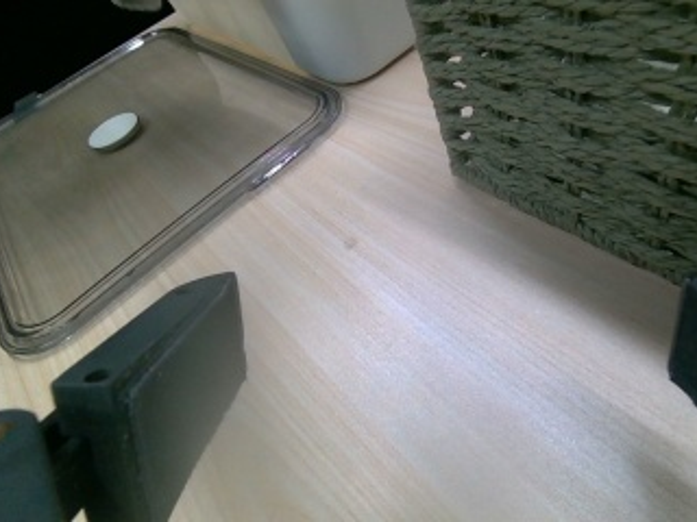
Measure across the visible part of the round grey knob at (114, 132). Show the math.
Actual size ≈ 3.5 cm
Endpoints: (92, 147), (138, 117)
Size in pixels = √((138 − 92)² + (147 − 117)²) = 55 px
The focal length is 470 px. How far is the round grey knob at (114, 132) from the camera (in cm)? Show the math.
Distance = focal length × actual size ÷ size in pixels = 470 × 3.5 ÷ 55 = 29.9 cm
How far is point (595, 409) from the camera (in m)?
0.13
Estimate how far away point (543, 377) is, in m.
0.14
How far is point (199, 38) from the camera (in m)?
0.39
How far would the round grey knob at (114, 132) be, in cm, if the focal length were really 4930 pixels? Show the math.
Distance = focal length × actual size ÷ size in pixels = 4930 × 3.5 ÷ 55 = 313.7 cm
